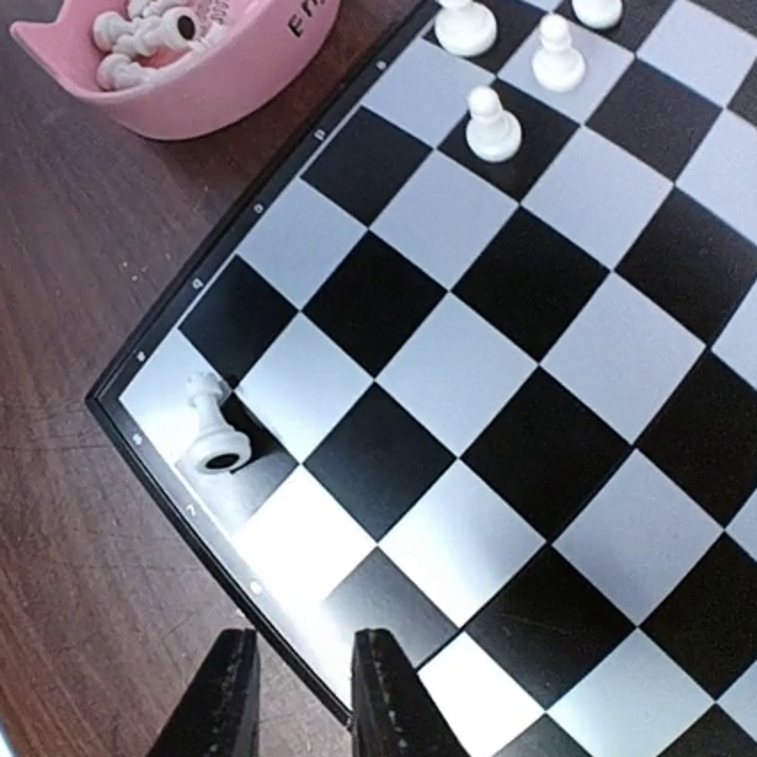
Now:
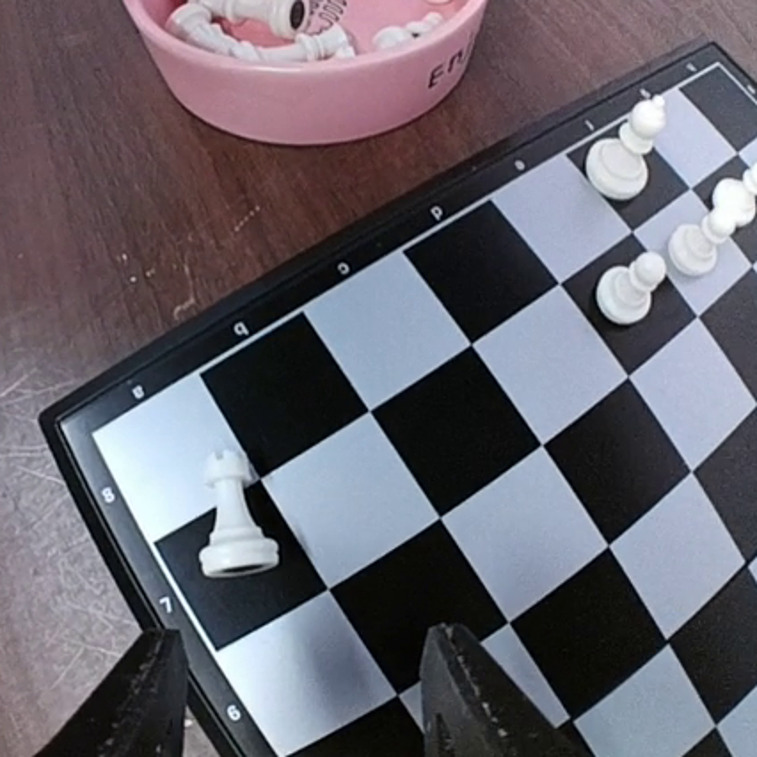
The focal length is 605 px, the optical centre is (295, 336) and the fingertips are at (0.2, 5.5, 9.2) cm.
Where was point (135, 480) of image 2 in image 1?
[152, 421]
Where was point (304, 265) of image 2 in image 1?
[231, 217]
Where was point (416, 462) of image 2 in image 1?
[344, 339]
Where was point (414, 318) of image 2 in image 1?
[319, 226]
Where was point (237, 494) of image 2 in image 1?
[210, 404]
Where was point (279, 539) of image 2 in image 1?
[251, 433]
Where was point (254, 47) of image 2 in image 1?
[159, 69]
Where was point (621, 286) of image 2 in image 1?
[481, 129]
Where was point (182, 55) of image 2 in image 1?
[102, 102]
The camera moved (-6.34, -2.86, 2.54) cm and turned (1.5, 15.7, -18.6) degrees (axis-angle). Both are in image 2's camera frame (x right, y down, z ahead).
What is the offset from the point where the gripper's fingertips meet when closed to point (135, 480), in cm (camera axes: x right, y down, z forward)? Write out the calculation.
In image 1: (152, 421)
Lens distortion: small
Without the rotation = (152, 421) rotated by (-1.5, -15.7, 18.6) degrees = (-64, 363)
Shift in x = -64 − 135 = -199 px
Pixels from centre = -64 − 295 = -359 px
Depth = (focal length × move right − pixels from centre × move ahead) / shift = (605 × (-6.34) − (-359) × 2.54) / (-199) = (-3835.7 − (-911.86)) / (-199) = -2923.84 / (-199) = 14.7 cm
Right of the camera ≈ -4.0 cm
Down from the camera ≈ 3.7 cm
From the fingertips = (right, down, depth) − fingertips = (-4.0, 3.7, 14.7) − (0.2, 5.5, 9.2) = (-4.2, -1.8, 5.5) cm
Between the fingers? no
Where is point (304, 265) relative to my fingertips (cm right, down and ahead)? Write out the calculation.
In image 1: (231, 217)
Lens distortion: small
Without the rotation = (231, 217) rotated by (-1.5, -15.7, 18.6) degrees = (100, 184)
Shift in x = 100 − 304 = -204 px
Pixels from centre = 100 − 295 = -195 px
Depth = (focal length × move right − pixels from centre × move ahead) / shift = (605 × (-6.34) − (-195) × 2.54) / (-204) = (-3835.7 − (-495.3)) / (-204) = -3340.4 / (-204) = 16.4 cm
Right of the camera = (x − centre x) × depth / focal length = (304 − 295) × 16.4 / 605 = 0.2 cm
Down from the camera = (y − centre y) × depth / focal length = (265 − 336) × 16.4 / 605 = -1.9 cm
From the fingertips = (right, down, depth) − fingertips = (0.2, -1.9, 16.4) − (0.2, 5.5, 9.2) = (0.0, -7.4, 7.2) cm
Between the fingers? no
